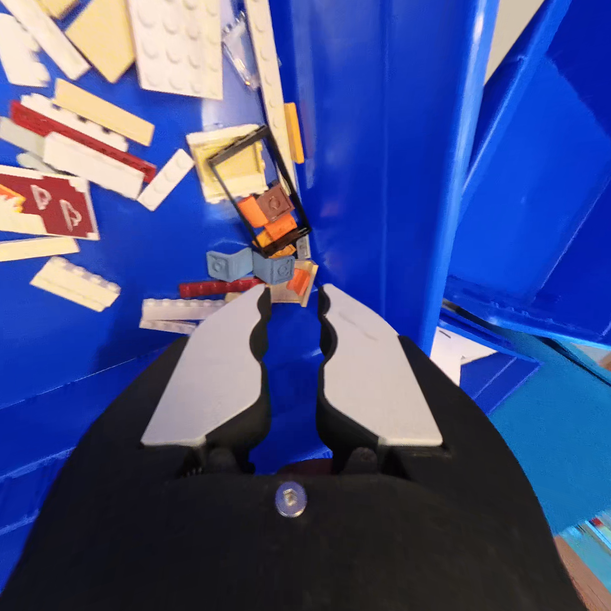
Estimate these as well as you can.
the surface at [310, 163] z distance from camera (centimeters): 13.5
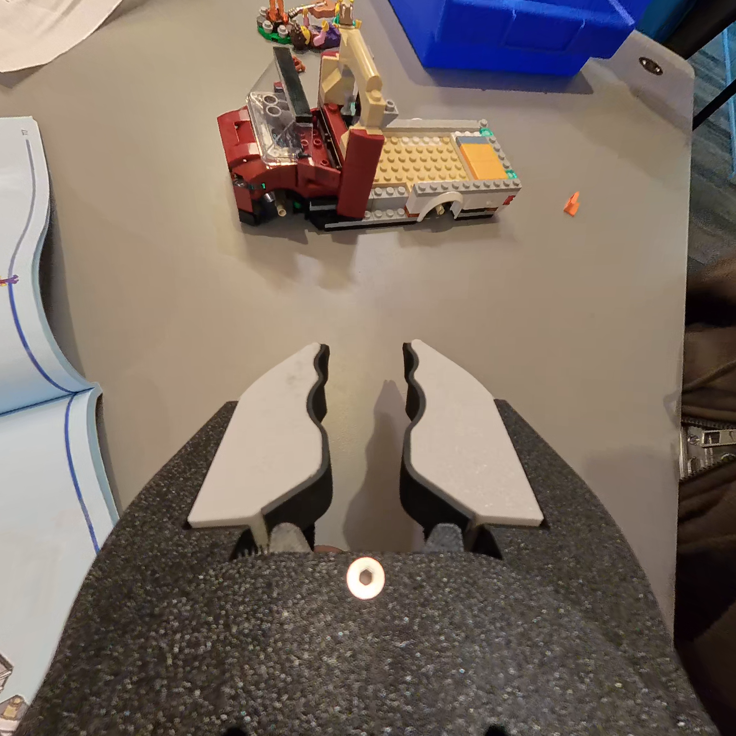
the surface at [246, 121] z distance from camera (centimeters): 16.1
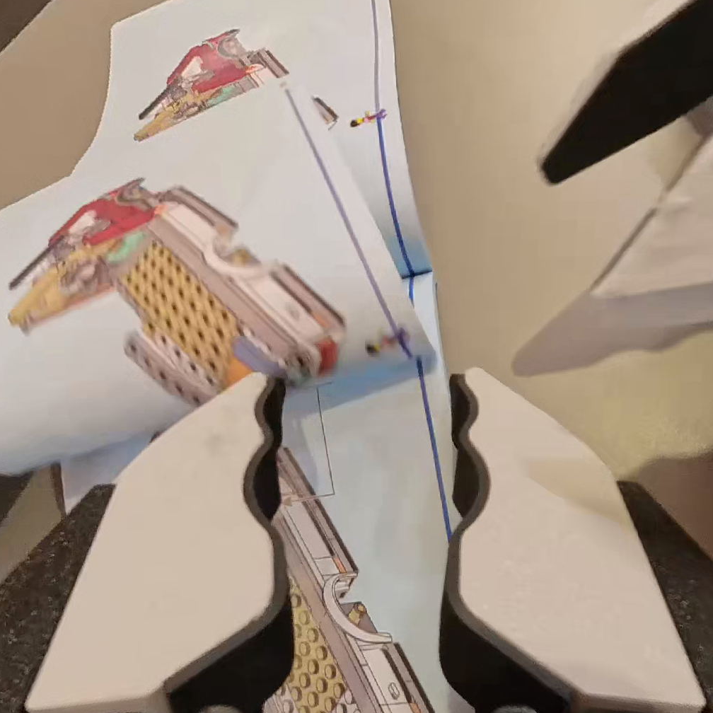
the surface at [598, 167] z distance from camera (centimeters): 18.1
